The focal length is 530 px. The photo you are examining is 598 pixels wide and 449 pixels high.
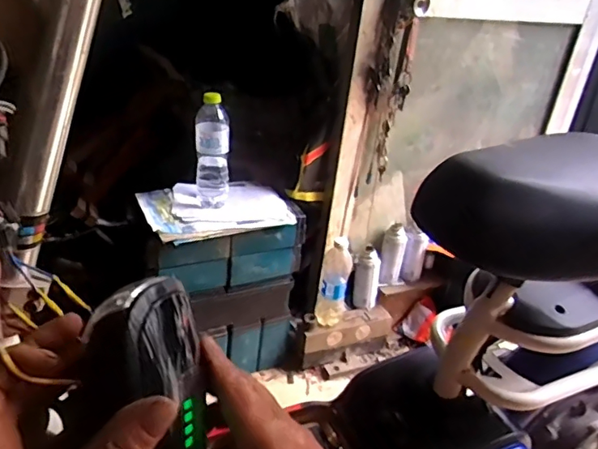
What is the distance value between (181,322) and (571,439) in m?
0.803

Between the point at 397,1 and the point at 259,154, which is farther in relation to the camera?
the point at 259,154

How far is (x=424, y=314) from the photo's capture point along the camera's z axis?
1422mm

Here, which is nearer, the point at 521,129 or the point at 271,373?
the point at 271,373

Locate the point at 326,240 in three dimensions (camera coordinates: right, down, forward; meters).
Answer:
(0.065, 0.037, 1.230)

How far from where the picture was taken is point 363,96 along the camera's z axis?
1.090 metres

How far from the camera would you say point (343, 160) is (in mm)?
1146

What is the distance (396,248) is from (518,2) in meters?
0.631

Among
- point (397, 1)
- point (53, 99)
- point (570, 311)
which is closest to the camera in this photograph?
point (53, 99)

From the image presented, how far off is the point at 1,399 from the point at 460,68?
45.79 inches

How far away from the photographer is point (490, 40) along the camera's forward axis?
3.941ft

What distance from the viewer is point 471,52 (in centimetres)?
119.5

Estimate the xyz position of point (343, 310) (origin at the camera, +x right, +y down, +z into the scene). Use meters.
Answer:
(0.110, 0.211, 1.289)

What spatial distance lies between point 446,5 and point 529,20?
0.848ft

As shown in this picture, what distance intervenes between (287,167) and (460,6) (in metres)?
0.509

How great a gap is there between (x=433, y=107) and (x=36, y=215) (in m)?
1.028

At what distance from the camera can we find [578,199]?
1.709 ft

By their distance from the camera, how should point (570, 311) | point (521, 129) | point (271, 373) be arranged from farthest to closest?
1. point (521, 129)
2. point (271, 373)
3. point (570, 311)

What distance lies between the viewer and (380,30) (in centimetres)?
103.5

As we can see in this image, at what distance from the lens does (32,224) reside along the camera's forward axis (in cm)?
37.3

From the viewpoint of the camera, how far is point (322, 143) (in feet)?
3.725

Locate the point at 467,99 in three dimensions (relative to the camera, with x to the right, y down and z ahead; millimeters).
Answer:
(405, -300, 1263)

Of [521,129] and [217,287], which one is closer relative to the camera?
[217,287]
